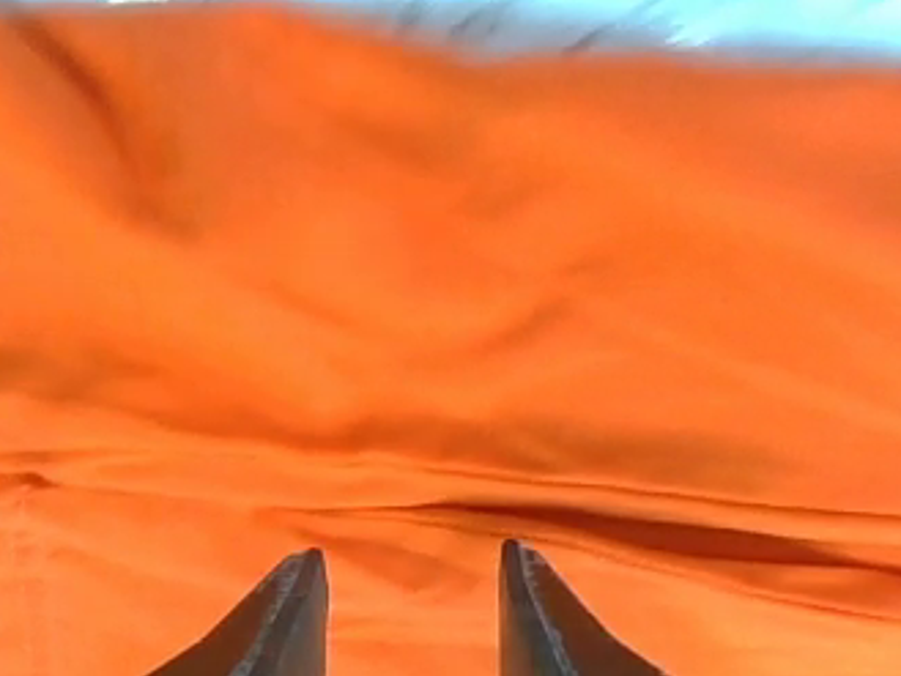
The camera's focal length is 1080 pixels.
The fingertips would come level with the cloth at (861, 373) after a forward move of 6.5 cm.
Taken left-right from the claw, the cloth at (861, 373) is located 8.9 cm right.
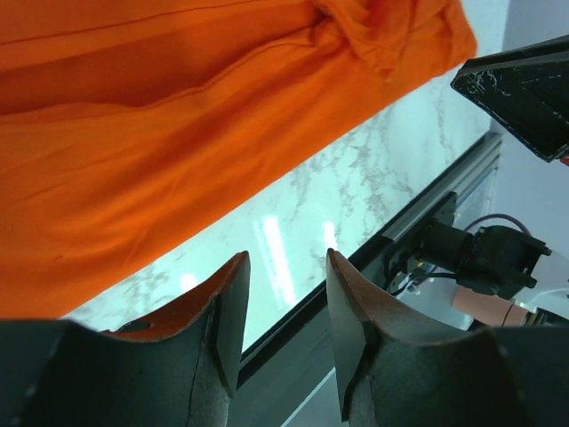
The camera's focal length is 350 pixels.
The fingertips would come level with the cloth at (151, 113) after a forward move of 7.7 cm.
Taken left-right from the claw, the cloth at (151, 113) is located 7.1 cm left.
